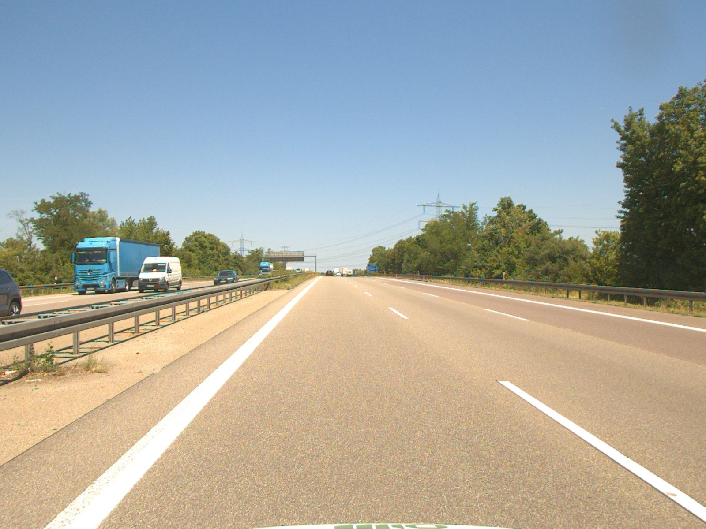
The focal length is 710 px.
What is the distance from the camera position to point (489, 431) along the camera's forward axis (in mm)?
6709

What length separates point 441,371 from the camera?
34.7ft

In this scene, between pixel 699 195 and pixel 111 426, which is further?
pixel 699 195

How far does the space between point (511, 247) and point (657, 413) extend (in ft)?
219

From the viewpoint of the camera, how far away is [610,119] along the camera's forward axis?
37483 millimetres

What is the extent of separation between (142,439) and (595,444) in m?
4.00

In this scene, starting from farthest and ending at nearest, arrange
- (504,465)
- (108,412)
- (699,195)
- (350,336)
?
(699,195) > (350,336) > (108,412) > (504,465)

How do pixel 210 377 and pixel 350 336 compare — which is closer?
pixel 210 377

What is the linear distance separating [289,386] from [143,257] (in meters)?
55.5

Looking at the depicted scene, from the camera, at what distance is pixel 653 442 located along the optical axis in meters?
6.34

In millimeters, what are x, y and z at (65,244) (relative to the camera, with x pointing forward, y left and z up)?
(78986, 31904, 2180)

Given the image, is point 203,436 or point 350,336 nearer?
point 203,436

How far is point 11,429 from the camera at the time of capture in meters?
6.70

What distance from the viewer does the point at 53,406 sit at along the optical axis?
25.6 feet

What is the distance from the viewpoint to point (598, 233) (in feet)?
158

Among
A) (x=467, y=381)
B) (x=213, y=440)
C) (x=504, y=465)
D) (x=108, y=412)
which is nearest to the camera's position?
(x=504, y=465)

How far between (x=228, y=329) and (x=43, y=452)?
38.2 feet

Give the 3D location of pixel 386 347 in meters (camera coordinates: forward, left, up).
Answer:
(13.63, -0.64, -1.51)

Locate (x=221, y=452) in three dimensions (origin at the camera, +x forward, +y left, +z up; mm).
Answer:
(5913, 1091, -1485)

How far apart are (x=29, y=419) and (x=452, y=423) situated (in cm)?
418

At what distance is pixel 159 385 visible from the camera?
362 inches

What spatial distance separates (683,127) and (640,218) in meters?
6.05

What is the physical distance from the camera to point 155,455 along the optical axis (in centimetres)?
579
